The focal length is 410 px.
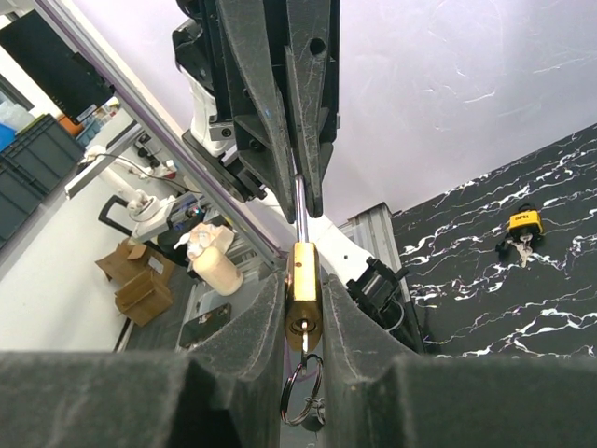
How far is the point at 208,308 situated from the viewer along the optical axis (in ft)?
3.372

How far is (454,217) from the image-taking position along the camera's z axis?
2.600ft

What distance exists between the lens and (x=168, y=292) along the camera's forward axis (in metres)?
2.684

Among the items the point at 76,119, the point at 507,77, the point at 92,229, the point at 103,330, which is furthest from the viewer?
the point at 92,229

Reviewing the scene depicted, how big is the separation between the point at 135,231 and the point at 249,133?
1.391 m

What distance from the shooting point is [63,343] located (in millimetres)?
2251

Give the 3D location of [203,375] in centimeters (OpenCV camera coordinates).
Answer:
(-1.0, 1.6, 4.1)

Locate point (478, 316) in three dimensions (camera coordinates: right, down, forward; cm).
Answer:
(28.1, 14.4, 61.8)

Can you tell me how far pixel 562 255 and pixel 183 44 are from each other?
0.608 metres

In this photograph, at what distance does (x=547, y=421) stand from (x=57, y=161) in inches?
123.80

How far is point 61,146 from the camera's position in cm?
276.7

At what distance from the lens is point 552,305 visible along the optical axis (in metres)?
0.567

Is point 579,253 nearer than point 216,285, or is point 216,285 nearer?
point 579,253

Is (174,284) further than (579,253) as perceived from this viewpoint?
Yes

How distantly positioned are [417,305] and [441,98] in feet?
1.316

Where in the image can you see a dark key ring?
(297, 393)

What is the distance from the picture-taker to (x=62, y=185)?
265.5cm

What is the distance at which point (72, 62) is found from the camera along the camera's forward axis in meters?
0.806
